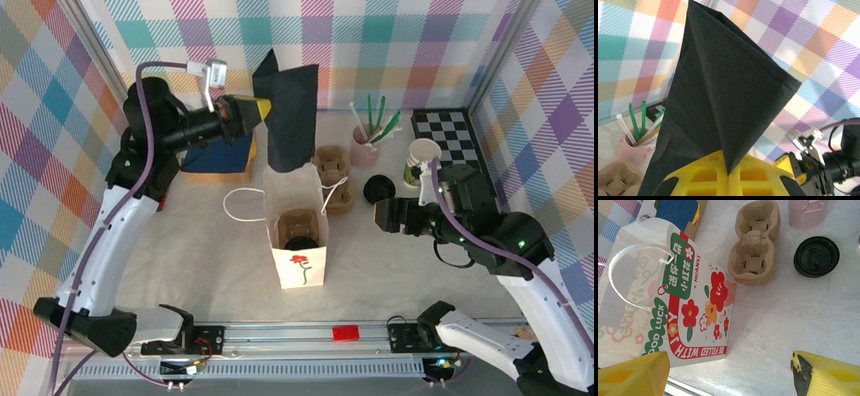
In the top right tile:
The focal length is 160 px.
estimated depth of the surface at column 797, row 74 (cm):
69.6
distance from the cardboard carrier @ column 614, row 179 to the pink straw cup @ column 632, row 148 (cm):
9.0
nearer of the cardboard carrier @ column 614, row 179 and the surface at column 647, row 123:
cardboard carrier @ column 614, row 179
